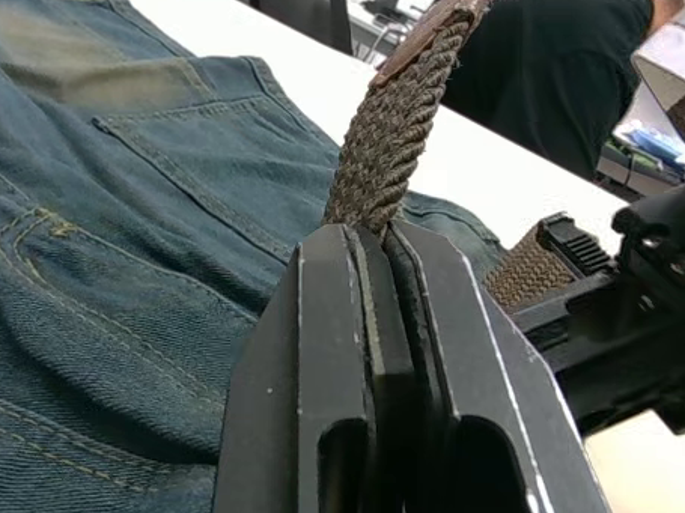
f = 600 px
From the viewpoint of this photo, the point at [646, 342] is 143 millimeters away.
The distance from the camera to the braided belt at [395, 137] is 106 millimeters.
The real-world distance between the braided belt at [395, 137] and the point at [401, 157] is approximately 8 millimeters.
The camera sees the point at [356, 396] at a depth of 59 millimeters.
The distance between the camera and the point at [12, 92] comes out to 298 millimeters.
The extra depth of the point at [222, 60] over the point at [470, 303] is 373 millimeters.
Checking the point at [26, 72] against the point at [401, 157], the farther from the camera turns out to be the point at [26, 72].
